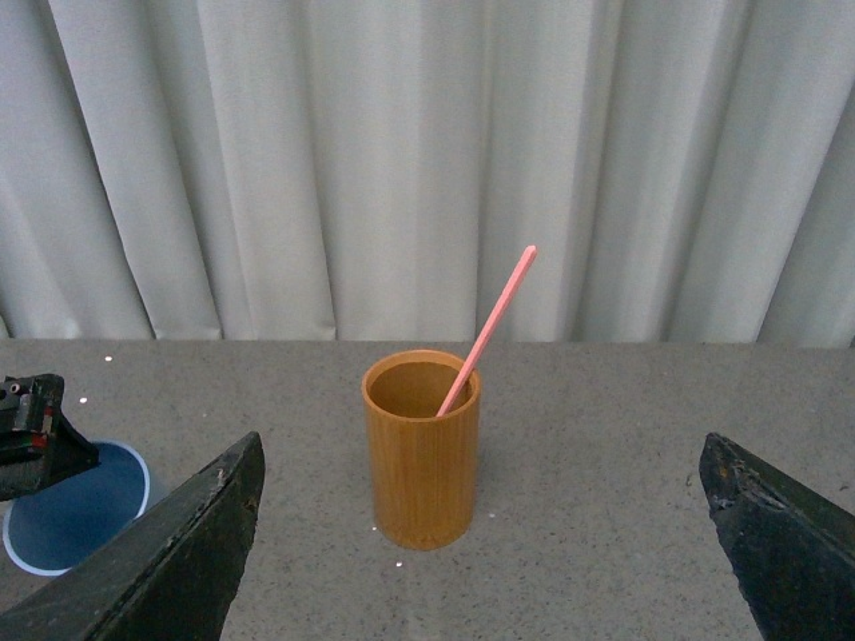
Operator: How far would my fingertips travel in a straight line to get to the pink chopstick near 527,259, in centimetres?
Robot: My estimate: 26.8 cm.
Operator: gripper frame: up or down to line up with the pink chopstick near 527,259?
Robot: Move down.
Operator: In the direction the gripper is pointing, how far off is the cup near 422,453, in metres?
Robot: The cup near 422,453: 0.184 m.
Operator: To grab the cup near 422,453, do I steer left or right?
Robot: Easy: left.
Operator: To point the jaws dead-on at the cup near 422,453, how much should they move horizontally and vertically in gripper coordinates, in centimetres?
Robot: You'd move 1.2 cm left and 17.6 cm down.
